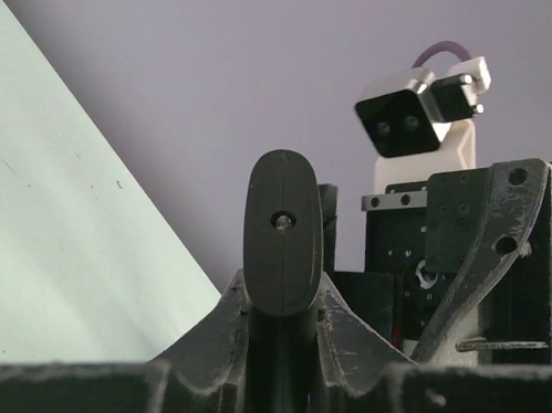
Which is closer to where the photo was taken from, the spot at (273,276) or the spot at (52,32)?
The spot at (273,276).
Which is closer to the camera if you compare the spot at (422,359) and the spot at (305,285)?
The spot at (305,285).
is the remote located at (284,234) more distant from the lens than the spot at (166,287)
No.
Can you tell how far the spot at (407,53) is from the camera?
Roughly 30.3 inches.
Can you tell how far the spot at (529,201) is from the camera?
Roughly 7.4 inches.
